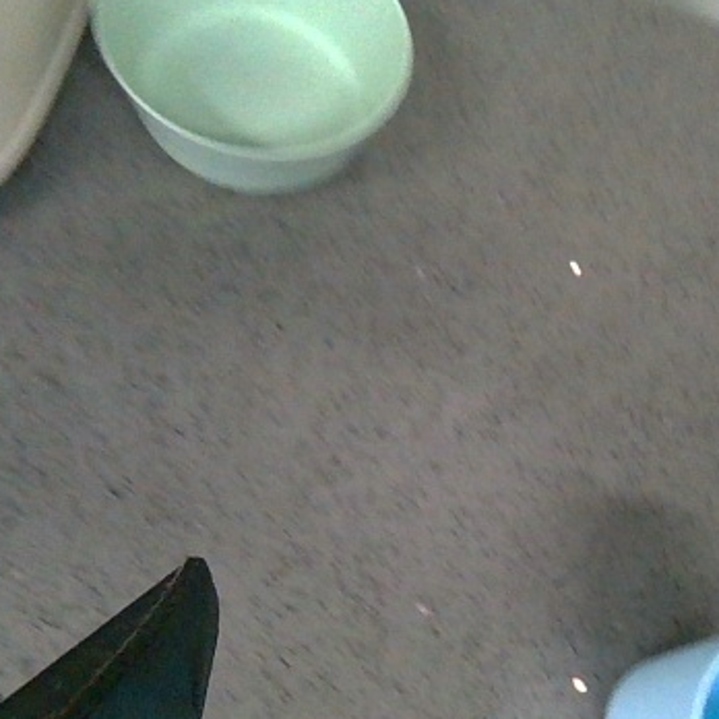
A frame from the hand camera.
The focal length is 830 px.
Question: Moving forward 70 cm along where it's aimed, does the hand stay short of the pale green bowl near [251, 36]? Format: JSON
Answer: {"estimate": false}

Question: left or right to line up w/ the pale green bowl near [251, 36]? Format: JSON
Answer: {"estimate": "left"}

